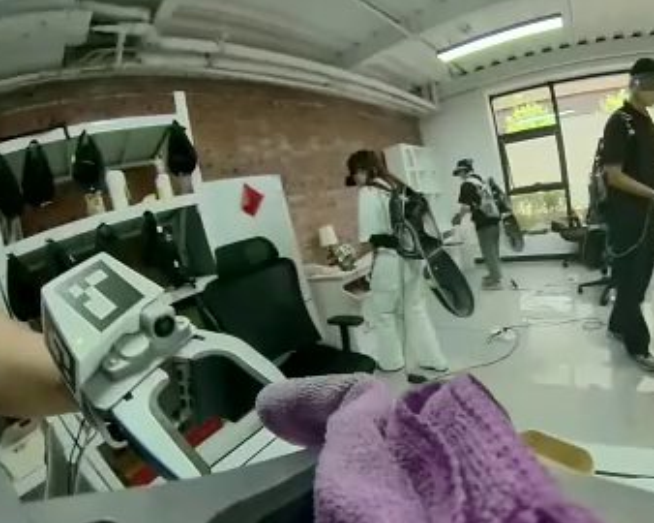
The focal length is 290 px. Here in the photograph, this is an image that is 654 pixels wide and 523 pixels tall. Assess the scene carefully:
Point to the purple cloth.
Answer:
(420, 510)

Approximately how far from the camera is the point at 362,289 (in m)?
2.450

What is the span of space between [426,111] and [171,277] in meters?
4.572

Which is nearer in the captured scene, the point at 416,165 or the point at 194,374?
the point at 194,374

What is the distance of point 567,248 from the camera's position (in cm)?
332.3

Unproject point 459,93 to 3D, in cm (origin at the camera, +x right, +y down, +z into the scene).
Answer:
(199.1, -276.4, 411.7)

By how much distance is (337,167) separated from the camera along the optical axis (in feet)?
10.932

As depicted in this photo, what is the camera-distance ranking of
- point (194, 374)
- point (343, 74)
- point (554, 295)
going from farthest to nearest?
point (343, 74), point (554, 295), point (194, 374)

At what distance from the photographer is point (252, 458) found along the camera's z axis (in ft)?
1.610

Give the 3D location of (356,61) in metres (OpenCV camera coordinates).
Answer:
(0.245, -2.230, 2.983)

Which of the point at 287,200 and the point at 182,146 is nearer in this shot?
the point at 182,146

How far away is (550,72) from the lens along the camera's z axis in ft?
10.039

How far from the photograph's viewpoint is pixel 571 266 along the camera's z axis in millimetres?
3053

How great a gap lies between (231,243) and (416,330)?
4.263 ft

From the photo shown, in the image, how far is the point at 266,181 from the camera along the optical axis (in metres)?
1.927

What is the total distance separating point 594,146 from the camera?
9.802 ft

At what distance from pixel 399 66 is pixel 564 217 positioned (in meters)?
3.277

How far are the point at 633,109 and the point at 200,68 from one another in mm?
2851
